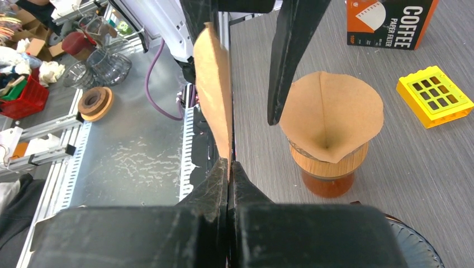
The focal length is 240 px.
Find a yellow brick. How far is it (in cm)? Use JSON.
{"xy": [434, 96], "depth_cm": 40.6}
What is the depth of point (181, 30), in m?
0.446
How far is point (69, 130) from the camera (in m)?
0.777
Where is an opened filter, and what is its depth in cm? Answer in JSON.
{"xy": [331, 114], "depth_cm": 30.7}
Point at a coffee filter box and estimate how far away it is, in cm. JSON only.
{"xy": [389, 22], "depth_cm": 45.2}
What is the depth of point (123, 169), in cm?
62.3
